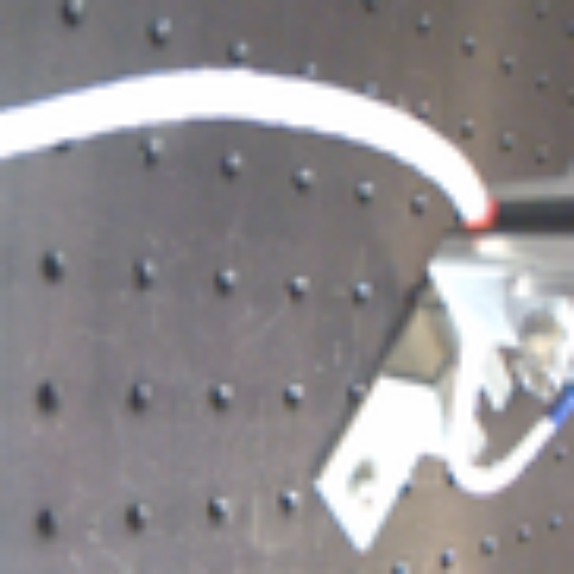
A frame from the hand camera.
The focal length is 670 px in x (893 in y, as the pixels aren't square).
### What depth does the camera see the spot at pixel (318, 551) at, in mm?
around 211 mm

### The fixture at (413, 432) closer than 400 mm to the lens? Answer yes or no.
yes

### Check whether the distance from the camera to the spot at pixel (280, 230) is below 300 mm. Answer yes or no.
yes

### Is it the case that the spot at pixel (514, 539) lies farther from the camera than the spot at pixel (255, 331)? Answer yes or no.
yes

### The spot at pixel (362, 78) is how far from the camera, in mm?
around 217 mm

